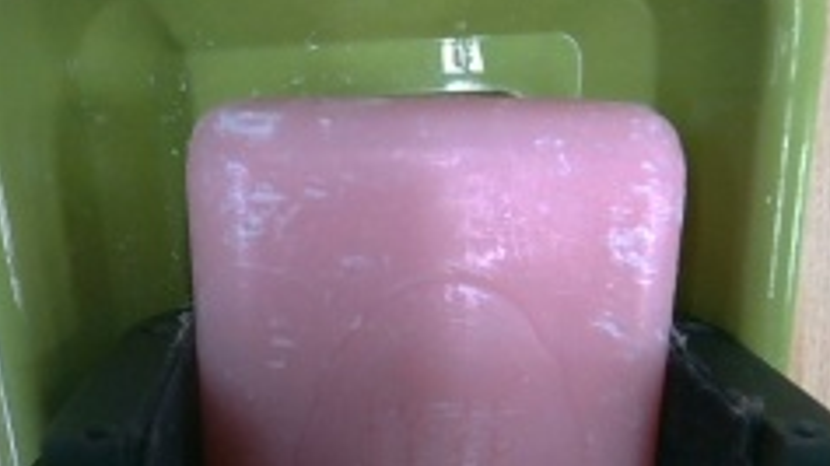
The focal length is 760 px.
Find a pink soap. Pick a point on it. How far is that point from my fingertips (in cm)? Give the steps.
Where the fingertips would meet: at (433, 383), depth ≈ 11.2 cm
Pink soap: at (432, 236), depth ≈ 6.4 cm
Forward = object depth - fingertip depth = 6.4 - 11.2 = -4.8 cm
Right of the fingertips ≈ -0.4 cm
Down from the fingertips ≈ -1.5 cm
Total distance = √(forward² + right² + down²) = √((-4.8)² + (-0.4)² + (-1.5)²) = 5.0 cm
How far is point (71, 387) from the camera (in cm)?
8.1
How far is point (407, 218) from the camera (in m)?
0.06
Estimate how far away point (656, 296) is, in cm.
6.7
